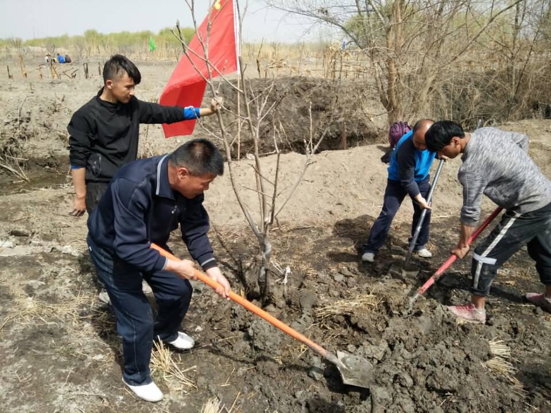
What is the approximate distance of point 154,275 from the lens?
2604mm

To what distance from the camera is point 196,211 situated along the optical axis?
259 centimetres

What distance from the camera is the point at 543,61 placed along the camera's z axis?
9.59 m

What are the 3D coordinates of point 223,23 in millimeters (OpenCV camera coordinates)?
(-513, -1805, 3879)

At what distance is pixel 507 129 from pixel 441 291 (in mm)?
6235

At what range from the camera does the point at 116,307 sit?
250 centimetres

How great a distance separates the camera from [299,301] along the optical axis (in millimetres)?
3686

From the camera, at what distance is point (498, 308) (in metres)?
3.63

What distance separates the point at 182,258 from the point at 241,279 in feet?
2.78

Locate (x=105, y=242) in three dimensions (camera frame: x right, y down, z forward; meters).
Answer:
(-1.02, 0.22, 2.37)

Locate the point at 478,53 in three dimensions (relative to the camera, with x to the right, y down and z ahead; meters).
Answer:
(4.43, -3.33, 8.55)

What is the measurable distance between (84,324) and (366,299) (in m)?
2.47

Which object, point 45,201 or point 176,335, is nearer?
point 176,335

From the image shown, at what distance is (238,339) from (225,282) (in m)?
0.94

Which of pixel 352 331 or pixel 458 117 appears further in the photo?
pixel 458 117

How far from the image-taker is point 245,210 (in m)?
3.56

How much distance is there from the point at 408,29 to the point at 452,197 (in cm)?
312

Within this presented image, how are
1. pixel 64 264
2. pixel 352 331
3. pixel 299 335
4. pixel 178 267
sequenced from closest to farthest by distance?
pixel 178 267, pixel 299 335, pixel 352 331, pixel 64 264

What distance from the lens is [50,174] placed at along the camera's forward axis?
8.75 m

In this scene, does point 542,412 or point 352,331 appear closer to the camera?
point 542,412

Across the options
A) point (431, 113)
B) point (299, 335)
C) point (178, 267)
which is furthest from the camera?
point (431, 113)

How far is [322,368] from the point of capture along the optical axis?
3.00m

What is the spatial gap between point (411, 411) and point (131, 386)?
6.14 feet
